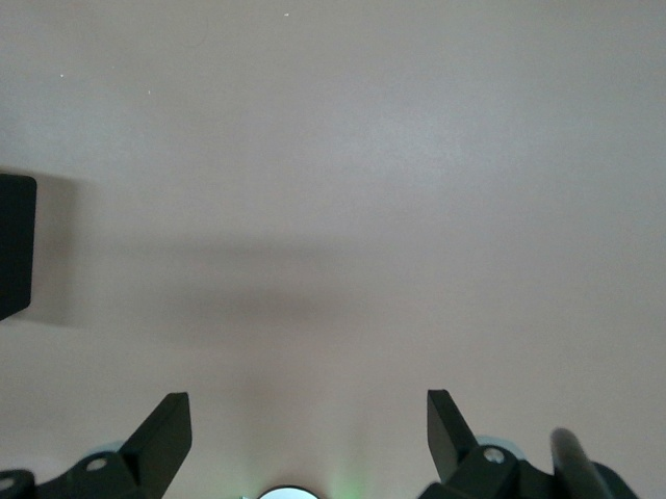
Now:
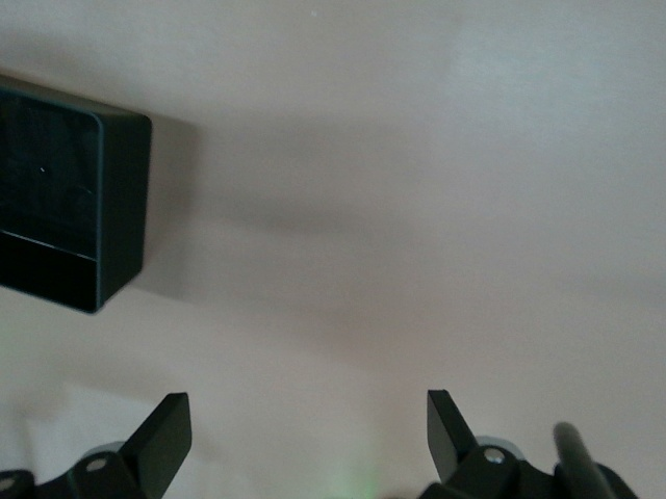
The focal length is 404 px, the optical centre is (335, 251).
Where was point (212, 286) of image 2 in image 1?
[93, 310]
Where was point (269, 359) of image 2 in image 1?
[146, 370]
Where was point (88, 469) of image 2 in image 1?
on the gripper
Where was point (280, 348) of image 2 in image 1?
[155, 358]
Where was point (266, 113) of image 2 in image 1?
[125, 167]
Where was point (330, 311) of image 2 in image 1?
[191, 316]
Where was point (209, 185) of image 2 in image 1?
[85, 226]
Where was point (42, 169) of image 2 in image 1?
out of view
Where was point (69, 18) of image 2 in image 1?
out of view
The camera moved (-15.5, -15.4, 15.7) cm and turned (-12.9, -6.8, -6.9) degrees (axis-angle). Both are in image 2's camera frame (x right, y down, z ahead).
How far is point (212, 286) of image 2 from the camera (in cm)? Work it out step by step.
In image 1: (93, 310)
Lens distortion: small
Corrected for the turn = (93, 310) rotated by (12.9, 6.8, 6.9) degrees = (154, 193)
Disparity in y = 193 − 286 = -93 px
Pixels from centre = 193 − 251 = -58 px
Depth = (focal length × move down − pixels from centre × move ahead) / disparity = (404 × (-15.4) − (-58) × 15.7) / (-93) = (-6221.6 − (-910.6)) / (-93) = -5311 / (-93) = 57.1 cm
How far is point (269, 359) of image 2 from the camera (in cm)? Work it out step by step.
In image 1: (146, 370)
Lens distortion: small
Corrected for the turn = (146, 370) rotated by (12.9, 6.8, 6.9) degrees = (200, 254)
Disparity in y = 254 − 359 = -105 px
Pixels from centre = 254 − 251 = 3 px
Depth = (focal length × move down − pixels from centre × move ahead) / disparity = (404 × (-15.4) − 3 × 15.7) / (-105) = (-6221.6 − 47.1) / (-105) = -6268.7 / (-105) = 59.7 cm
